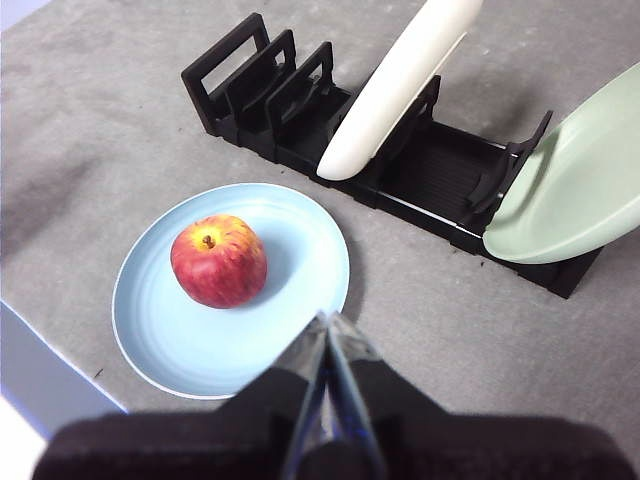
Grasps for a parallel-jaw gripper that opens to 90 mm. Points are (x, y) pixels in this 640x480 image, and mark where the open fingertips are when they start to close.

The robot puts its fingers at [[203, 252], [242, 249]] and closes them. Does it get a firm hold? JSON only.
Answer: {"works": false, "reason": "too_narrow"}

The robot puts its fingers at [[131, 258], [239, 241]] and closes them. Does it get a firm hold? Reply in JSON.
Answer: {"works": false, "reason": "finger_hits_object"}

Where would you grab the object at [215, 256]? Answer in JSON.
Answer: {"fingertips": [[170, 294], [272, 235]]}

